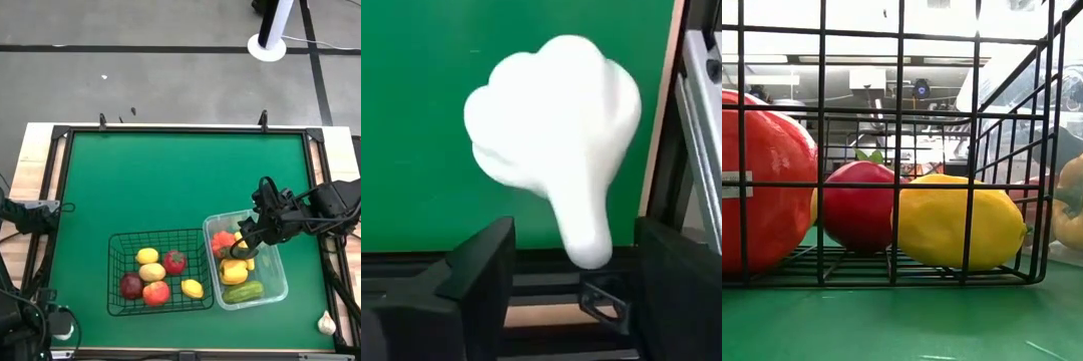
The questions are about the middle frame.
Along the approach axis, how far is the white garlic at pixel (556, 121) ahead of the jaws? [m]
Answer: 0.014 metres.
